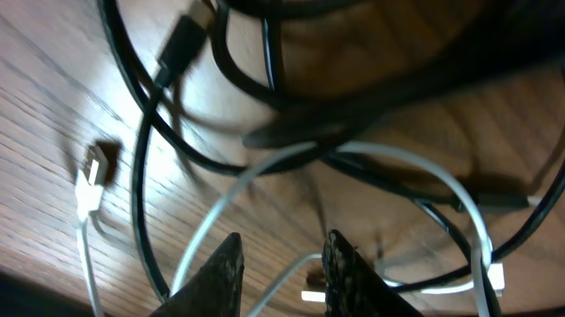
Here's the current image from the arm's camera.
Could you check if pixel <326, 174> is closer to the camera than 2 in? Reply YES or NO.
NO.
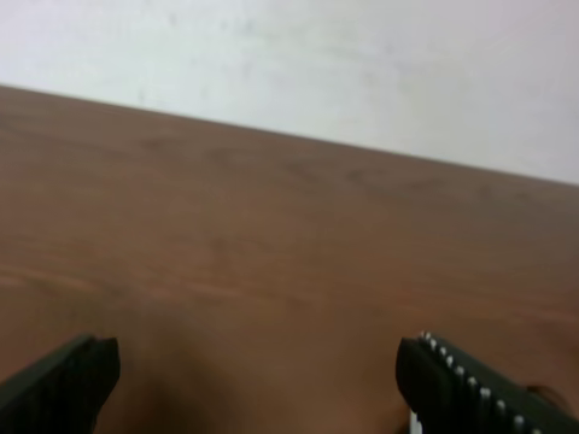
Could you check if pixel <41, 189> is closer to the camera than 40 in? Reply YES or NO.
YES.
